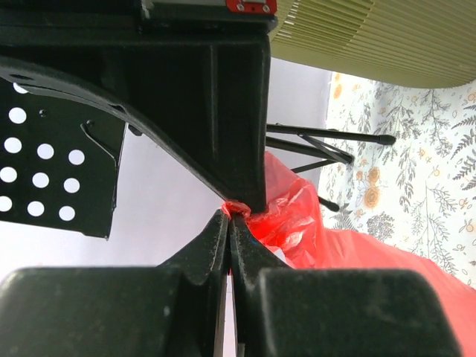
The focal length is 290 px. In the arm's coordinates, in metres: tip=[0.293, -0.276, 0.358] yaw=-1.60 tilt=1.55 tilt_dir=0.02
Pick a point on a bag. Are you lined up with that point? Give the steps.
Bag: pixel (297, 223)
Spot straight below the gripper: (260, 221)
Offset right in the image: about -0.008 m (measured parallel to the ground, though from here the point appears right of the landing spot)
Offset up in the image: about 0.008 m
Image right, in the arm's axes = (cos(yaw), sin(yaw)) = (cos(-1.60), sin(-1.60)) = (-0.029, -1.000)
Image up, in the arm's axes = (-sin(yaw), cos(yaw)) = (1.000, -0.029)
Move = offset right * image right + offset up * image up = -0.008 * (-0.029, -1.000) + 0.008 * (1.000, -0.029) = (0.008, 0.008) m
Goal = tip + move = (0.293, -0.276) + (0.008, 0.008) = (0.301, -0.268) m
Length of the move = sqrt(0.008^2 + 0.008^2) = 0.011 m
Lined up (within 0.02 m)? 0.011 < 0.02, so yes
